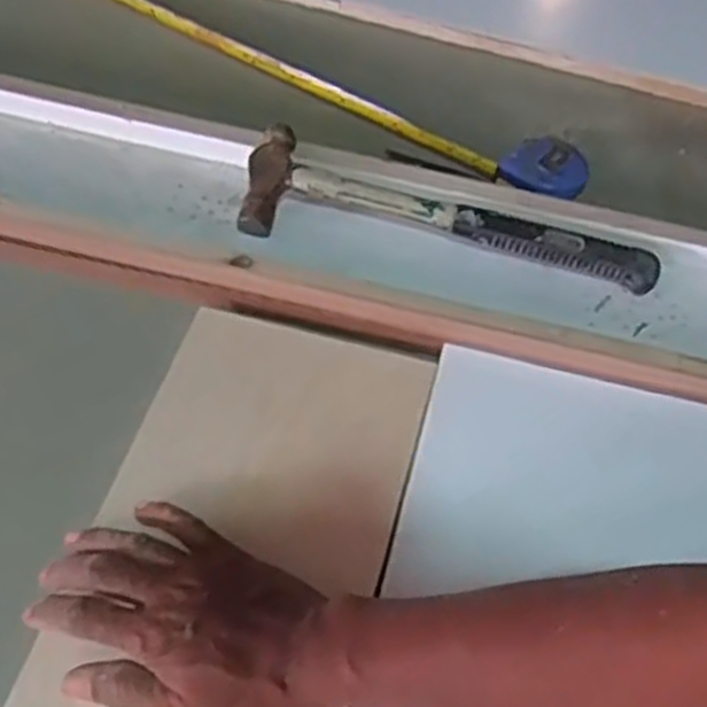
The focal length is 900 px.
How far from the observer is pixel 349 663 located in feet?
1.397

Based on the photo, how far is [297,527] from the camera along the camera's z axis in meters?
0.543

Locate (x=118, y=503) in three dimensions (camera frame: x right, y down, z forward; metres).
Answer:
(-0.140, 0.090, 0.541)

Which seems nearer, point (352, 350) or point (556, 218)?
point (352, 350)

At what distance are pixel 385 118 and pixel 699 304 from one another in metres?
0.311

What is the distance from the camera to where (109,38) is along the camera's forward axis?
0.935 m

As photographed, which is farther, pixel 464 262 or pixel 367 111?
pixel 367 111

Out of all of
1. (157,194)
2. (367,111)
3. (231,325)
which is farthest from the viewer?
(367,111)

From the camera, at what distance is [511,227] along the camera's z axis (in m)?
0.673

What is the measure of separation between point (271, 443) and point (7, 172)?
330mm

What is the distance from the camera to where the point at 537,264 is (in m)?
0.671

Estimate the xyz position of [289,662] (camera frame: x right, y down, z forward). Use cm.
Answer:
(-3.2, 15.6, 44.9)

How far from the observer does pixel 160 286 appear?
0.656 metres

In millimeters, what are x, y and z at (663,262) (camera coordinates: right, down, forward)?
(235, -69, 675)

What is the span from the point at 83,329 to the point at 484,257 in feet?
0.965

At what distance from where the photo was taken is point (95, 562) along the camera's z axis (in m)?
0.488

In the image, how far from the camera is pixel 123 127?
0.746 meters

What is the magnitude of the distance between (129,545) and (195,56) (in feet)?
1.754

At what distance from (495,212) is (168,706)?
414 millimetres

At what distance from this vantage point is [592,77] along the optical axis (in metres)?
0.854

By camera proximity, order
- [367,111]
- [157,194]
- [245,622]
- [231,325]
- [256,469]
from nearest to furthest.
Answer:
1. [245,622]
2. [256,469]
3. [231,325]
4. [157,194]
5. [367,111]

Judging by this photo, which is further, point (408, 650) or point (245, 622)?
point (245, 622)

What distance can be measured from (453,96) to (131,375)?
409 millimetres
